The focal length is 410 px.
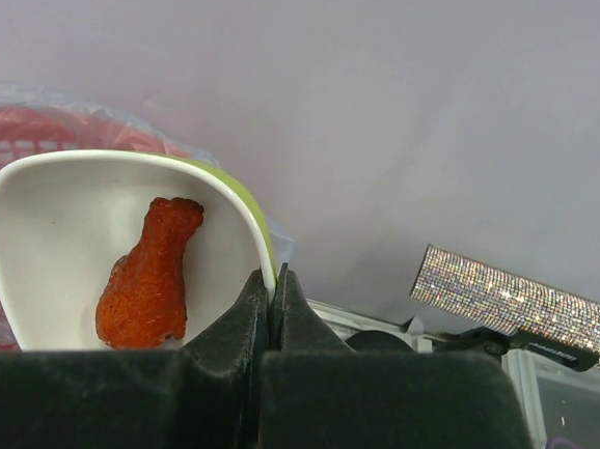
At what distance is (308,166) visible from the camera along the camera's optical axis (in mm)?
317

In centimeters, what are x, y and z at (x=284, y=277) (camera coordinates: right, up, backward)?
(-0.5, -1.8, -13.8)

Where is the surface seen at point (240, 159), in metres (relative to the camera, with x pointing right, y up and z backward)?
(-0.047, 0.052, -0.322)

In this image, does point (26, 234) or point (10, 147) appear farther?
point (10, 147)

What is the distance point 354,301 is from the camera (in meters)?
0.49

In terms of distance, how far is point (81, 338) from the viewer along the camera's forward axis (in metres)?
0.17

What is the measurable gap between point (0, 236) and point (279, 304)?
10.2 cm

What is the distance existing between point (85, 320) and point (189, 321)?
0.04 m

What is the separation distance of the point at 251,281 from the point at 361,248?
0.903 ft

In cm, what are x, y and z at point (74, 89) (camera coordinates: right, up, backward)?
(-16.4, 9.8, -29.0)

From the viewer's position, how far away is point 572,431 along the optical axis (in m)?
0.49

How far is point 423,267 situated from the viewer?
0.902ft

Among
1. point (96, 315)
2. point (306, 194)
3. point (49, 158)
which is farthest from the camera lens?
point (306, 194)

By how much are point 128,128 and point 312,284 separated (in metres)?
0.30

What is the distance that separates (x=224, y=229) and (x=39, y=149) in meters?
0.13

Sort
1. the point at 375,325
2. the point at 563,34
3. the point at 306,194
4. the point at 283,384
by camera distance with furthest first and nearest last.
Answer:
the point at 375,325
the point at 306,194
the point at 563,34
the point at 283,384

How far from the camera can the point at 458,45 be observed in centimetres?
22.3

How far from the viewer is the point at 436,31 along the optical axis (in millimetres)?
218

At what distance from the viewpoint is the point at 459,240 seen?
1.194ft

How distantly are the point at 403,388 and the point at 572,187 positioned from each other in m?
0.32

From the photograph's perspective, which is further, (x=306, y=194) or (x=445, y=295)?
(x=306, y=194)

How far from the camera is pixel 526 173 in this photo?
287 mm

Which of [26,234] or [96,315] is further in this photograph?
[96,315]
